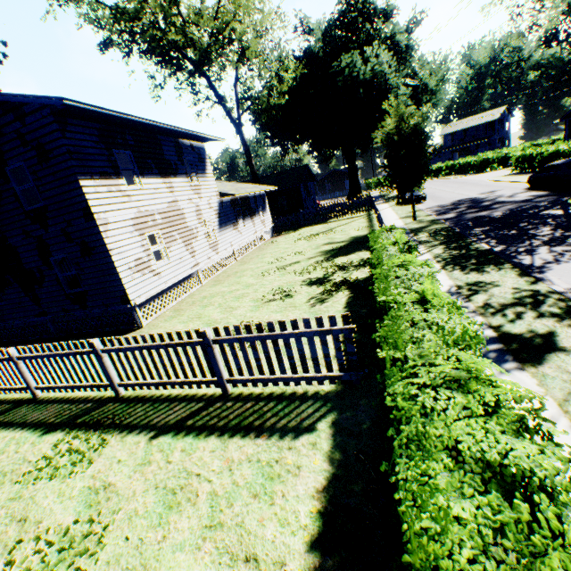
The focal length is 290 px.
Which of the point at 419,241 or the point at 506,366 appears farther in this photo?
the point at 419,241

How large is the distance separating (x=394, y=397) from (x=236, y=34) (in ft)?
114

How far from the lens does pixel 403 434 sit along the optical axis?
243 centimetres

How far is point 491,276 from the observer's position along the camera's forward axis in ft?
28.6

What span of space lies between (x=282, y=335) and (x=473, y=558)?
376cm

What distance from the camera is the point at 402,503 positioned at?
2.05m

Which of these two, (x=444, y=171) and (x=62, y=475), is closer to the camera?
(x=62, y=475)

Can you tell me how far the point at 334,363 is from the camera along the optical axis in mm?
6551

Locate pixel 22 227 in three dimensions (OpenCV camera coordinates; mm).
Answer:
(-10591, -2320, 11508)

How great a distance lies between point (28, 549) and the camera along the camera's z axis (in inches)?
160

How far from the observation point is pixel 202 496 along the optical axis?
4.22m

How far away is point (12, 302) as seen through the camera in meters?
13.3

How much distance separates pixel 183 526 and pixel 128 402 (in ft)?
13.1

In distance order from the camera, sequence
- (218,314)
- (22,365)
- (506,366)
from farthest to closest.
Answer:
1. (218,314)
2. (22,365)
3. (506,366)

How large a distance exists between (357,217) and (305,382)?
25191mm

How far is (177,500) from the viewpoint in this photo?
4262 millimetres

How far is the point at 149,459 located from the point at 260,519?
2536mm

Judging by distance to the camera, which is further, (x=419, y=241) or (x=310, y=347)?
(x=419, y=241)

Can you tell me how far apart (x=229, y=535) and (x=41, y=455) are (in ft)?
16.1

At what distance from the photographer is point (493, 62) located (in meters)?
79.6

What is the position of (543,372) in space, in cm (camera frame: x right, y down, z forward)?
(434, 146, 479)

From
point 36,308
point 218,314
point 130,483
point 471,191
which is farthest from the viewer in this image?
point 471,191

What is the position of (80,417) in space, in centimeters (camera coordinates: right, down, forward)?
(-490, 317, 684)
